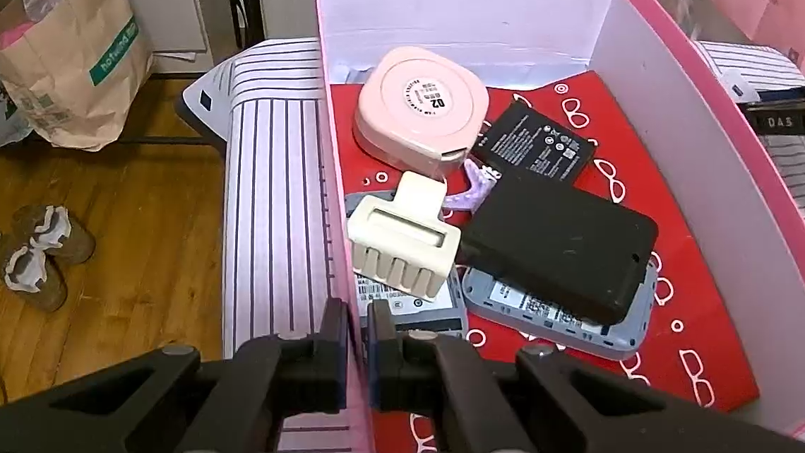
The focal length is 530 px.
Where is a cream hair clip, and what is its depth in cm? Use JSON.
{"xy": [402, 240], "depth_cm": 23.6}
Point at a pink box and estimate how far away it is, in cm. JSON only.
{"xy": [727, 134], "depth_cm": 22.1}
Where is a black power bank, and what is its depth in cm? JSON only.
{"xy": [558, 247], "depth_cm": 23.8}
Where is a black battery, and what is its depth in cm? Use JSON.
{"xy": [537, 141], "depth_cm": 31.3}
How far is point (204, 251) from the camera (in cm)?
104.8
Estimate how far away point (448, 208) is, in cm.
29.2
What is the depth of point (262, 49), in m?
0.386
